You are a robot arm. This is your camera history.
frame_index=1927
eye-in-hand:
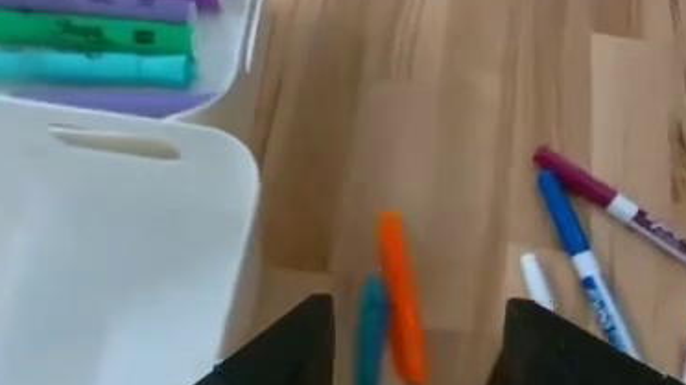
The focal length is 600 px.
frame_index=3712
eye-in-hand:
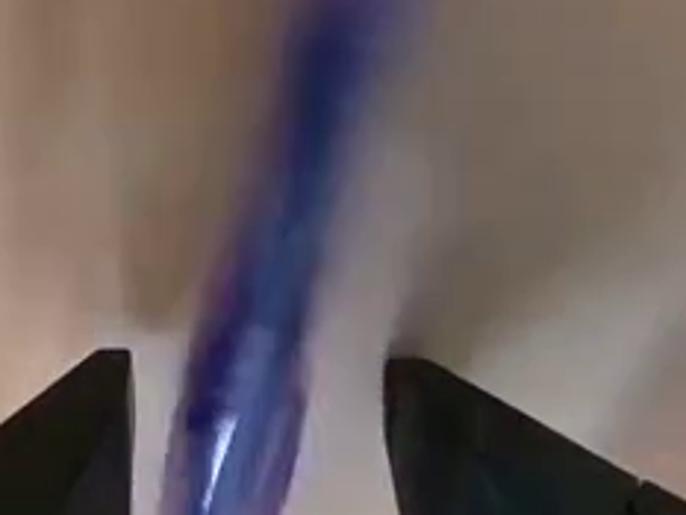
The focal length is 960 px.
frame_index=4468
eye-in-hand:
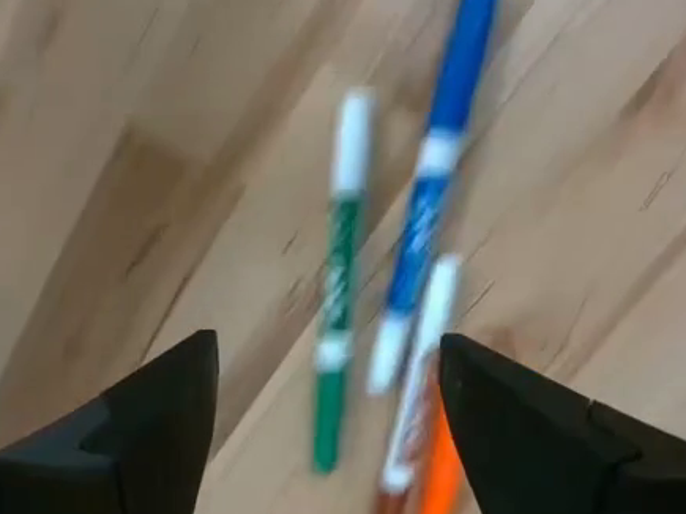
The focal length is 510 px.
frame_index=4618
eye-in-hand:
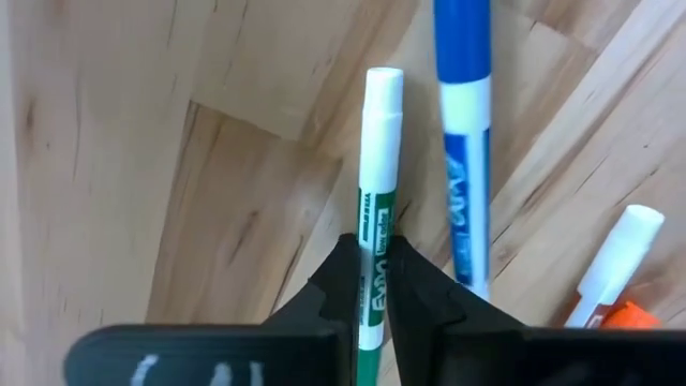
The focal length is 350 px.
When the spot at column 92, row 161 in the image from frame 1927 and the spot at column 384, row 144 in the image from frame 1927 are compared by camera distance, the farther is the spot at column 384, row 144 in the image from frame 1927.
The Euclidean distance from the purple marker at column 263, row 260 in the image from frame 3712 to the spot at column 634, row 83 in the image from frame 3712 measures 40 millimetres.
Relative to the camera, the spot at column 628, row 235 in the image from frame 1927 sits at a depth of 304 millimetres.
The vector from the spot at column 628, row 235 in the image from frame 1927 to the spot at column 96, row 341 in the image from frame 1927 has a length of 269 millimetres.
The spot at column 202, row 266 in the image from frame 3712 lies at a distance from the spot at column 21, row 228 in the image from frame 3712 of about 21 millimetres.
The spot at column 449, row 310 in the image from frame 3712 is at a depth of 106 millimetres.
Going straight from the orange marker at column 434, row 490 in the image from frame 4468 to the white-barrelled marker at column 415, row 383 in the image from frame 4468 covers 48 millimetres.
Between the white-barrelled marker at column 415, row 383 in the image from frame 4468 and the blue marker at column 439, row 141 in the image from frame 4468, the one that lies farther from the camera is the white-barrelled marker.
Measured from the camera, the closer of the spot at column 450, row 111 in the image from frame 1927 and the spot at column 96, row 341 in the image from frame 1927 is the spot at column 96, row 341 in the image from frame 1927.
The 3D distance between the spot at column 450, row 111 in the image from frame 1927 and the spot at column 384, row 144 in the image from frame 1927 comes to 43 millimetres.
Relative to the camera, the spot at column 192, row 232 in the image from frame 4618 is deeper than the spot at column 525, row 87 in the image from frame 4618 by 25 millimetres.
